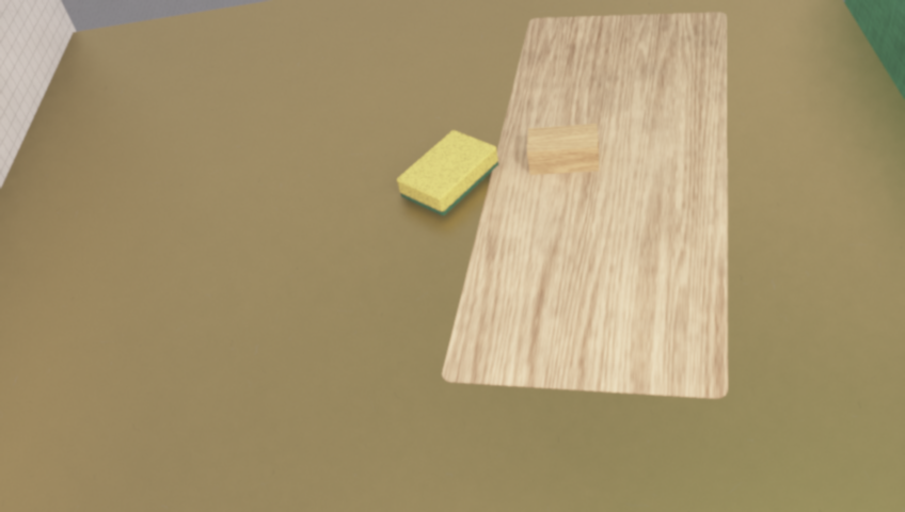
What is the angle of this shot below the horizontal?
44°
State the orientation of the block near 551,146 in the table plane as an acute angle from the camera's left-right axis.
5°
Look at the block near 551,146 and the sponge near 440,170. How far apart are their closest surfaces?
39 mm
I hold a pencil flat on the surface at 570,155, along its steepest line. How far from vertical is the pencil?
0°
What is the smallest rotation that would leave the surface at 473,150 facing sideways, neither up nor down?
90°
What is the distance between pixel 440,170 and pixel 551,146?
133 mm
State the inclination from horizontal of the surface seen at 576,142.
0°
